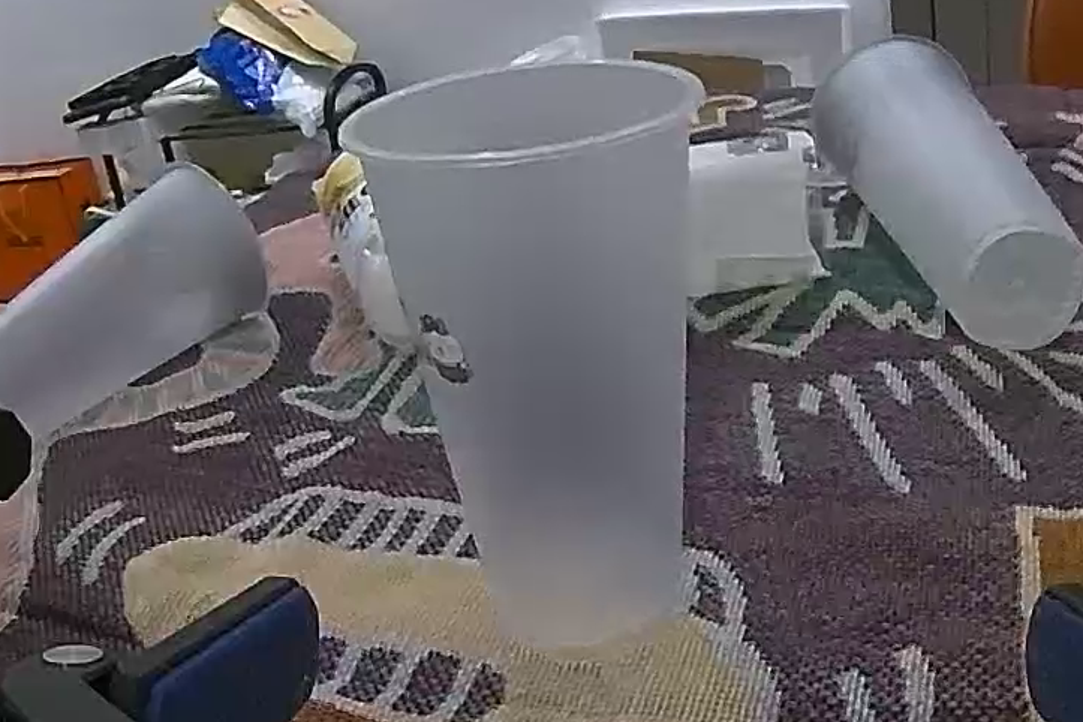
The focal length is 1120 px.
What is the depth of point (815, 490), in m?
0.35
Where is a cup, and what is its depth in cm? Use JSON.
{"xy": [548, 352], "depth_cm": 24.7}
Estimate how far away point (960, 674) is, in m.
0.27
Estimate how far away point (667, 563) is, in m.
0.30
